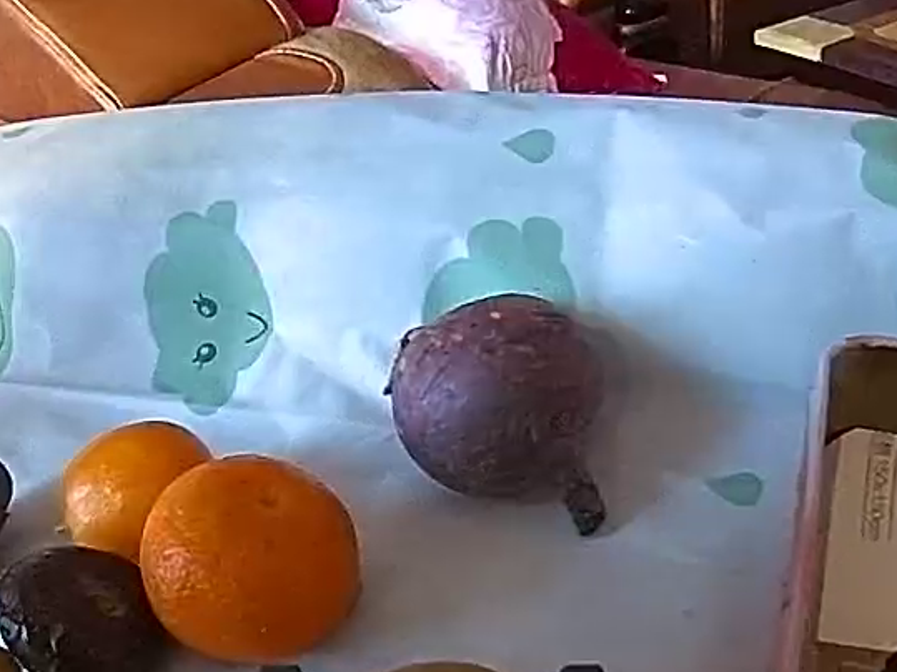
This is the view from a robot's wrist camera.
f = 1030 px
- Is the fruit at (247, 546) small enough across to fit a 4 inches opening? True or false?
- true
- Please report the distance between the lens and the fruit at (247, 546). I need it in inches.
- It's about 8.0 inches away.
